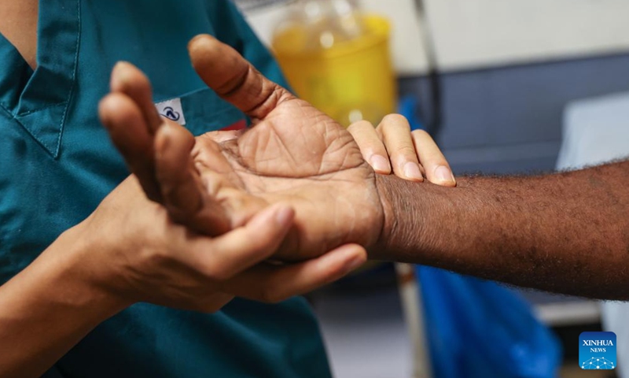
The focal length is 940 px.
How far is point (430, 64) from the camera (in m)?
1.337
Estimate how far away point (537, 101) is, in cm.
133.6
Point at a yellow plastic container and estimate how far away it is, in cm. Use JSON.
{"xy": [340, 70], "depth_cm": 119.8}
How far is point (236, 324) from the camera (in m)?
0.692
